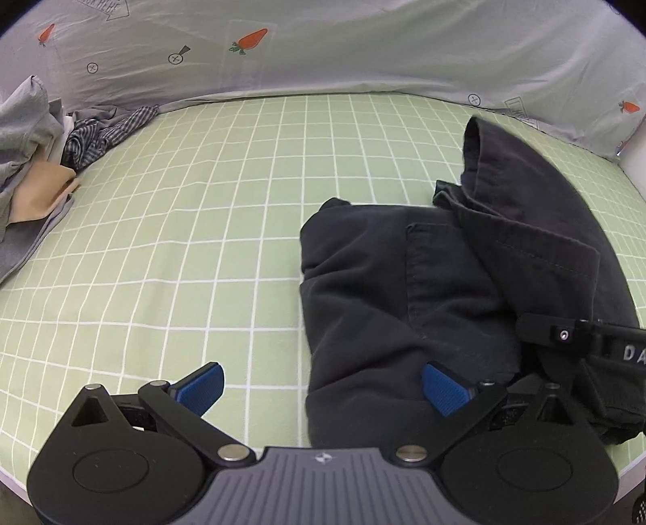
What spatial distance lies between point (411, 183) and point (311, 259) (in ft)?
0.630

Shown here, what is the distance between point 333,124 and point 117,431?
44.7cm

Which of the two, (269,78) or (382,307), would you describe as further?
(269,78)

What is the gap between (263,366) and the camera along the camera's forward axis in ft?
0.710

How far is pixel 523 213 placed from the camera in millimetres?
193

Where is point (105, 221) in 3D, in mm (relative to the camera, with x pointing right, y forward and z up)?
(-274, 299, 83)

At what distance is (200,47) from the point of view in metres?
0.362

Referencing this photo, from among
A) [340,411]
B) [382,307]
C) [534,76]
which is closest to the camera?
[340,411]

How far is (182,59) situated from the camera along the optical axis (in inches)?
14.76

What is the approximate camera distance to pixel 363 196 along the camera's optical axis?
31.4 centimetres

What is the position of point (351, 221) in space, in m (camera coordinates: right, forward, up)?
(0.019, 0.205, 0.046)

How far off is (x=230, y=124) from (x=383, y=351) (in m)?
0.415

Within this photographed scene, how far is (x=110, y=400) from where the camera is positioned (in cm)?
7.0

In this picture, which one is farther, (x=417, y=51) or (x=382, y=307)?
(x=417, y=51)

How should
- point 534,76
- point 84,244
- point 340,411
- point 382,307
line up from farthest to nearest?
point 534,76
point 84,244
point 382,307
point 340,411

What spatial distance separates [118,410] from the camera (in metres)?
0.066

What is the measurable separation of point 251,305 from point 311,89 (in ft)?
1.407

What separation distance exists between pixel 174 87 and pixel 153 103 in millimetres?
61

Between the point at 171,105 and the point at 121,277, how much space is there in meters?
0.403

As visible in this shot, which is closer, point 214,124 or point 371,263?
point 371,263

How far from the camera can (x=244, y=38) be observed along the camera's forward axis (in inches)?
14.26

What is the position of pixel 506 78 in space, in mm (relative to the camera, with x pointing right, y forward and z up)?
(357, 401, 408)

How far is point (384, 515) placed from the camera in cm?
4.1
